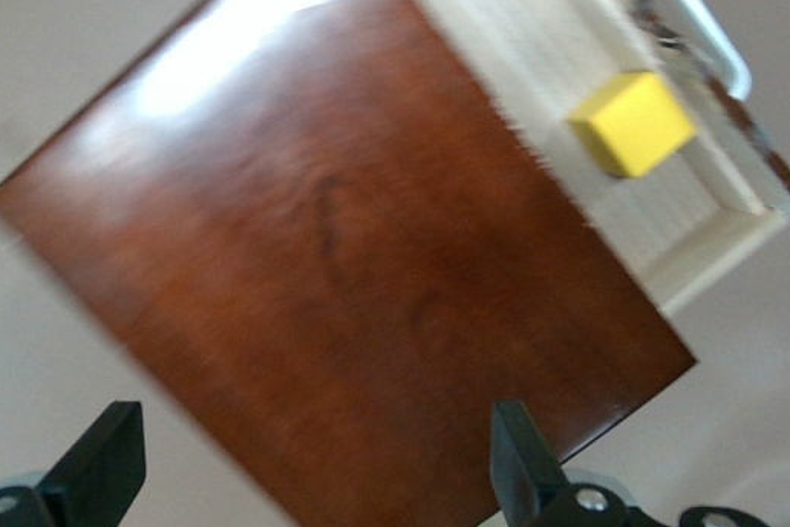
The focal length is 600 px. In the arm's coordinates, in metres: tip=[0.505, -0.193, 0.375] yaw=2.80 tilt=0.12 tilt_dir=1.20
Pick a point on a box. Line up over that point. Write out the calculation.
Box: at (348, 271)
Going straight down, the gripper lands at: (334, 247)
Error right in the picture ~ 0.007 m
Error up in the picture ~ -0.014 m
Picture right, in the arm's axes = (cos(yaw), sin(yaw)) = (cos(2.80), sin(2.80)) = (-0.942, 0.335)
Picture up, in the arm's axes = (-sin(yaw), cos(yaw)) = (-0.335, -0.942)
Move = error right * picture right + error up * picture up = 0.007 * (-0.942, 0.335) + (-0.014) * (-0.335, -0.942) = (-0.002, 0.016) m
New position = tip + move = (0.505, -0.193) + (-0.002, 0.016) = (0.503, -0.177) m
Length of the move = sqrt((-0.002)**2 + 0.016**2) = 0.016 m
Lined up to begin with (within 0.02 m)? 0.016 < 0.02, so yes
